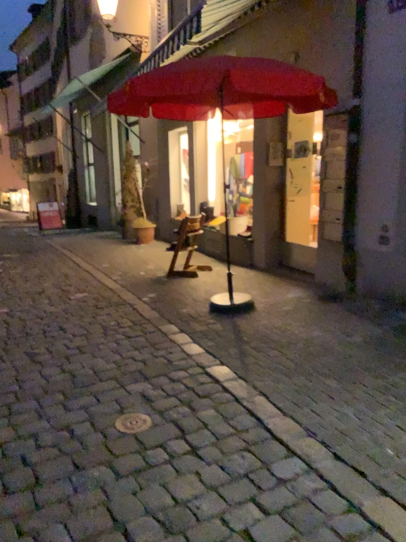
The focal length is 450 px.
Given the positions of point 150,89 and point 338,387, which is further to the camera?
point 150,89

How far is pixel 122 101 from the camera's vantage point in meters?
3.66

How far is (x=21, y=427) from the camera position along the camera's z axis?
2.31 m

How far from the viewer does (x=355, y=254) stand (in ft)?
14.2

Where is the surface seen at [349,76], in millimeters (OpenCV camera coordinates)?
(1351, -1736, 4141)

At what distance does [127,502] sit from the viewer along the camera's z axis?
70.7 inches

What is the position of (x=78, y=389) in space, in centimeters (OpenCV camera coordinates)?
(-75, 75, 273)

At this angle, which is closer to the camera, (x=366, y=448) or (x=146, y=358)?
(x=366, y=448)

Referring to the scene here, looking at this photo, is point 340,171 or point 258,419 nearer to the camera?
point 258,419

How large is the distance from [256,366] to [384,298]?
5.44ft

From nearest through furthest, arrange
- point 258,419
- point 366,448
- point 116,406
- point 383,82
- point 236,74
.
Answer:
point 366,448
point 258,419
point 116,406
point 236,74
point 383,82

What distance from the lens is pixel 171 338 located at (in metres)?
3.57

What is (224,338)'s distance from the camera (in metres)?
3.49

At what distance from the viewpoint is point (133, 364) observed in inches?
123

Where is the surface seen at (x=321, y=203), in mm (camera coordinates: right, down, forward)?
(1210, -626, 4562)

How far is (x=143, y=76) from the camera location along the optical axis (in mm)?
3314

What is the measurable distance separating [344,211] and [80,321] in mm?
2705

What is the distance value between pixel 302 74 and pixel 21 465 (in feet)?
9.89

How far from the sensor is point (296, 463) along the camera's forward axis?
2.02 meters

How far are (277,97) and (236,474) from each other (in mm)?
2487

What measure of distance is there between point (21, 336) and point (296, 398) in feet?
7.46

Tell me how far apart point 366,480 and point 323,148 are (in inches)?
131

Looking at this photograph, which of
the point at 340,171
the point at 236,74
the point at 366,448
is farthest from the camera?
the point at 340,171
